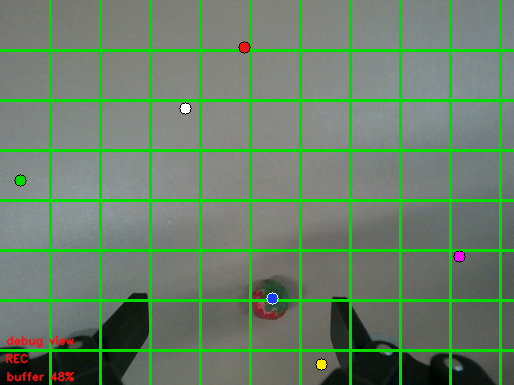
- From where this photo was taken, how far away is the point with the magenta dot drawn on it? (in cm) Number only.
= 27
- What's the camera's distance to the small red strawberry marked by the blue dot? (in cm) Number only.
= 25
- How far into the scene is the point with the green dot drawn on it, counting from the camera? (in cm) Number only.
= 28
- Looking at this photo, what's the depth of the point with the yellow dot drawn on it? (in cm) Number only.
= 27
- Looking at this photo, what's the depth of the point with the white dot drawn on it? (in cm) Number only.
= 26
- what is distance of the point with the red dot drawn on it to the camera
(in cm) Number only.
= 26
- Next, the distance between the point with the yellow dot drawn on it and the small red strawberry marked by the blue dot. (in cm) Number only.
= 9
